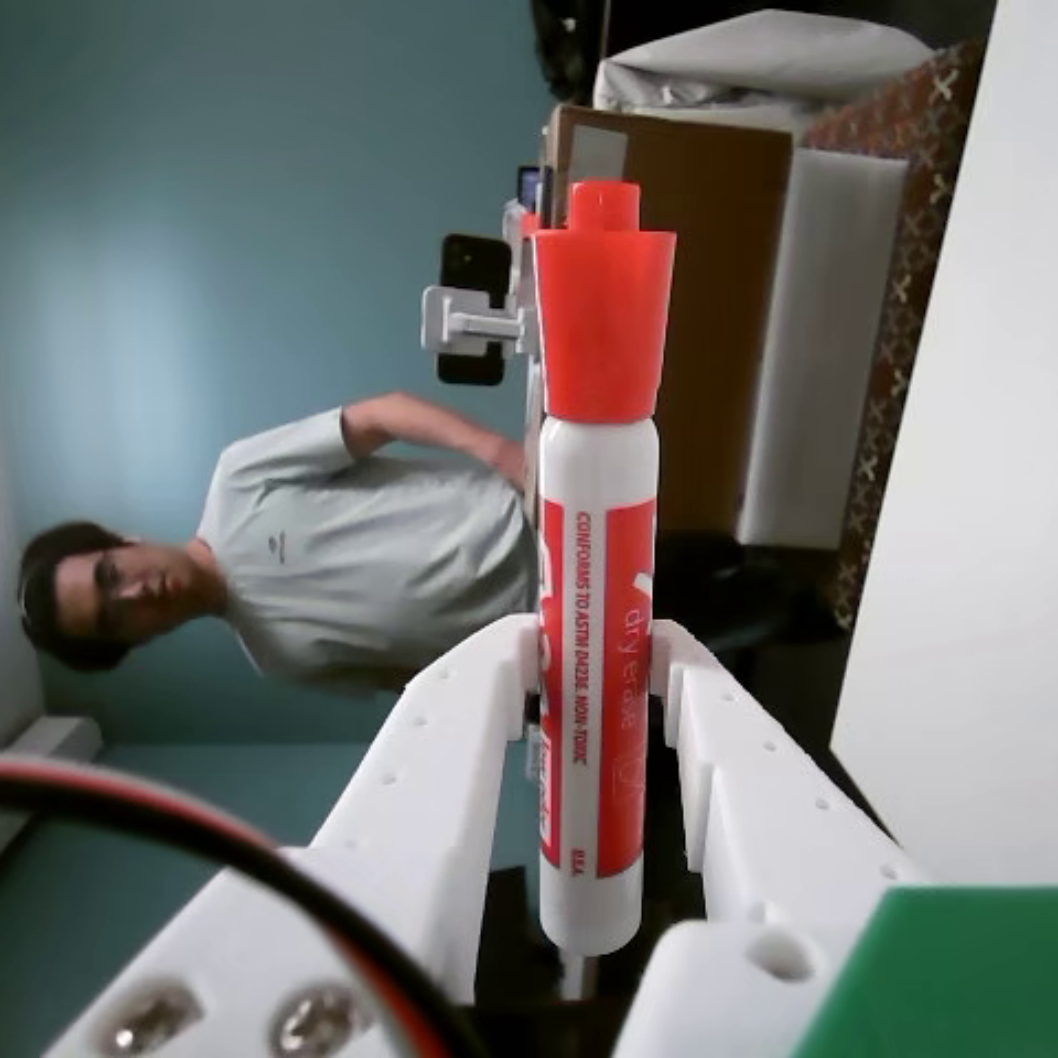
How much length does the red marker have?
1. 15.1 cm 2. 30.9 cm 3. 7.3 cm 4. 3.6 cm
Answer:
1.
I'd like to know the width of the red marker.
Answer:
2.1 cm
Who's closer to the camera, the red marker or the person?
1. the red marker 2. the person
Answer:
1.
